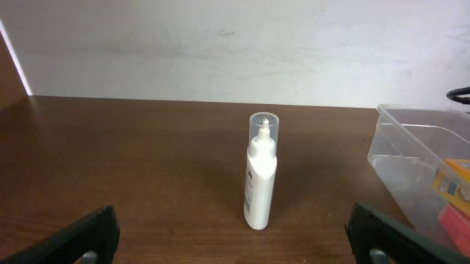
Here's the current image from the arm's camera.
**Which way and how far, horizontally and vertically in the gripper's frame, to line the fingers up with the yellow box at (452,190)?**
The gripper should go 221 millimetres to the right and 86 millimetres down.

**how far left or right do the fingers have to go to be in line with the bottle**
My estimate is 27 millimetres to the right.

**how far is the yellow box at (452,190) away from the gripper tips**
It measures 266 millimetres.

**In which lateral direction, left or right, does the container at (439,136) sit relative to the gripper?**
From what I can see, right.

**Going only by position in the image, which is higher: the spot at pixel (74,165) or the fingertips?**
In the image, the spot at pixel (74,165) appears higher than the fingertips.

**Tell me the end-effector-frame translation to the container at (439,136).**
Using the gripper's own axes, the move from the fingertips to the container at (439,136) is 337 millimetres to the right, 105 millimetres down and 278 millimetres forward.

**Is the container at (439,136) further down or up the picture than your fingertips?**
The container at (439,136) is further up in the picture.

